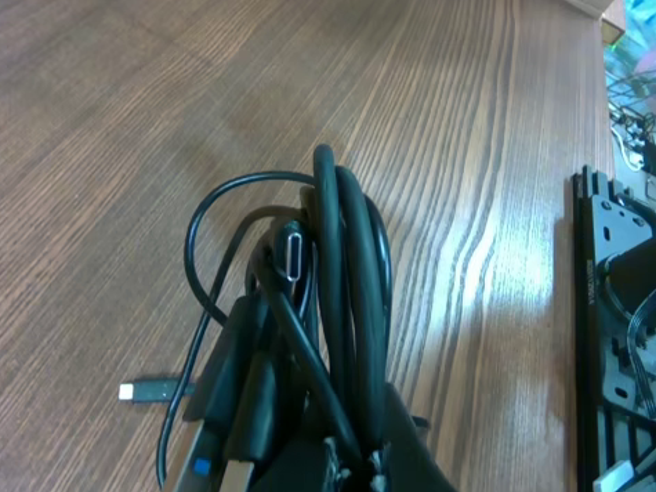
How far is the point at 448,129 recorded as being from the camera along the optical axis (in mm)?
424

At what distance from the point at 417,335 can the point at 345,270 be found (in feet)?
0.762

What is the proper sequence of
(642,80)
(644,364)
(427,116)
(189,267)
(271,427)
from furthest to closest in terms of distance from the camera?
(642,80) > (427,116) > (644,364) > (189,267) > (271,427)

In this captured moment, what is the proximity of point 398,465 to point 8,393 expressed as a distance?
237 mm

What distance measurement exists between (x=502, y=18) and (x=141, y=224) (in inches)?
20.64

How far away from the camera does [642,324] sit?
0.319m

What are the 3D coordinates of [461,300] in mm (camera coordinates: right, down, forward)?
(101, 41, 331)

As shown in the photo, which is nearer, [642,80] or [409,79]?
[409,79]

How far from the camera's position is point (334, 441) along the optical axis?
0.075 m

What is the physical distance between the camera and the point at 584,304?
35.0 cm

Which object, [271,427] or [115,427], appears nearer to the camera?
[271,427]

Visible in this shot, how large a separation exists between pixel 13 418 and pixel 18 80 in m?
0.222

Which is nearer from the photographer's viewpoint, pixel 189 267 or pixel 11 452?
pixel 11 452

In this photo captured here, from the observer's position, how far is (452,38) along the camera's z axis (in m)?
0.506

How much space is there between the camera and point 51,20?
0.349 metres

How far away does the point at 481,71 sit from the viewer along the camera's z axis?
0.490 m

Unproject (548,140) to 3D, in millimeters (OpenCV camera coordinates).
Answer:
(240, -115, 467)

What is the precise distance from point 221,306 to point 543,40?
1.813ft

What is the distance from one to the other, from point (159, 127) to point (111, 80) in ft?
0.174

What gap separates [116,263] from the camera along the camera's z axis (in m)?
0.274

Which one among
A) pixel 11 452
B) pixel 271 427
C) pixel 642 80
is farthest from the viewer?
pixel 642 80

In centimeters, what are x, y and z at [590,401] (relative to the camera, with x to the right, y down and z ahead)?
(18.7, 11.1, 30.3)

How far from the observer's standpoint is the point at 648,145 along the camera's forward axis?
214.2 centimetres
